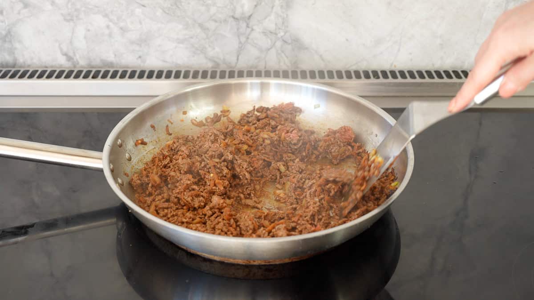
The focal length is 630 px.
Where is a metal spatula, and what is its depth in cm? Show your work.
Position in the image: (409, 131)
Endpoints: (340, 211), (511, 62)
Span in the image = sqrt((511 - 340)^2 + (211 - 62)^2) = 227 px
True span: about 20.0 cm
Depth = focal length * true span / span in the image = 630 * 20.0 / 227 = 55.5 cm
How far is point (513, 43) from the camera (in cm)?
49.9
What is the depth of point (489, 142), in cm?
76.5
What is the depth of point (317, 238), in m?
0.538
